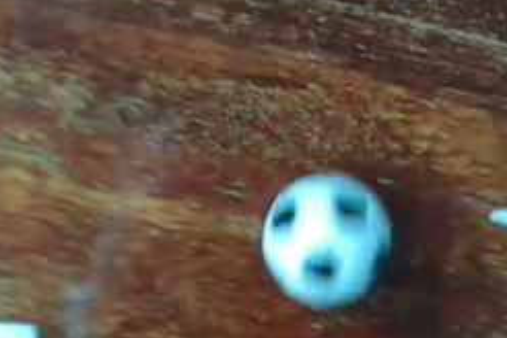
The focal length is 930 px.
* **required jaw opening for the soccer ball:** 3.4 centimeters
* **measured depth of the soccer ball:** 24.2 centimeters
